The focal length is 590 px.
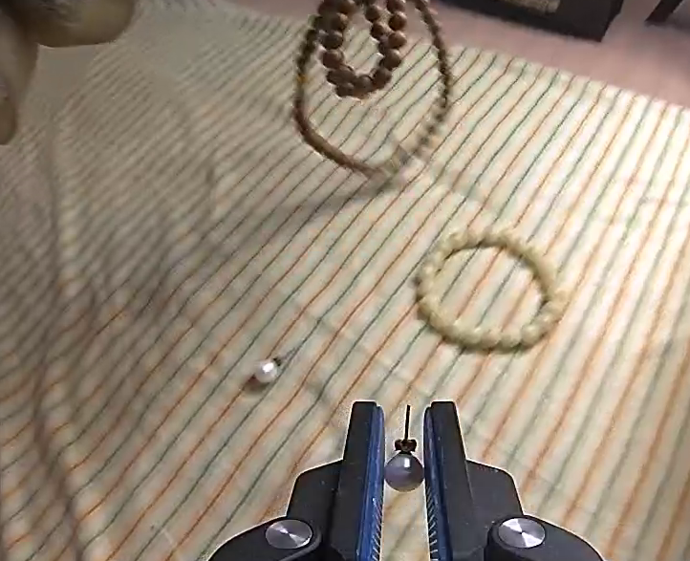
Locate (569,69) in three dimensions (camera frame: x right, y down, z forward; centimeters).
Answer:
(13.4, -12.9, 32.2)

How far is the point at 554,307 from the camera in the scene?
223mm

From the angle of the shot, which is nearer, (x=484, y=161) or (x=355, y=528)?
(x=355, y=528)

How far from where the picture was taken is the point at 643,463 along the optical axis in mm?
186

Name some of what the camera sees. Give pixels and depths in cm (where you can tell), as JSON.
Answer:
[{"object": "pale bead bracelet", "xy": [489, 297]}, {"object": "strand", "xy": [368, 34]}, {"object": "loose pearl earring", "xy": [263, 371], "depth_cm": 22.4}, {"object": "pearl stud earring", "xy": [401, 474], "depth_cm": 11.0}]

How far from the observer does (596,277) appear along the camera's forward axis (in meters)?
0.23

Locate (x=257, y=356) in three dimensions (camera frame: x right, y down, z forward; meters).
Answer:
(-0.035, 0.030, 0.232)

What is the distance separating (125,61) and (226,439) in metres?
0.28

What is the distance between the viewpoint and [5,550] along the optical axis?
19.2 cm

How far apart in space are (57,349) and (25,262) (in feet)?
0.20

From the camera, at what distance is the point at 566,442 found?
19.5 cm

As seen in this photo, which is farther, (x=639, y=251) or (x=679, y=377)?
(x=639, y=251)

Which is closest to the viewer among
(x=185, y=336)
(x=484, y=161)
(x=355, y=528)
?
(x=355, y=528)

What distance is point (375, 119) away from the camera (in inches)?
11.93

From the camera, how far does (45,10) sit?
86 millimetres

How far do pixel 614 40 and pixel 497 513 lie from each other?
35.9 centimetres

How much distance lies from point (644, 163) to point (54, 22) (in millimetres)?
271

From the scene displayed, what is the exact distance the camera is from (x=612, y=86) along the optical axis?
311 millimetres
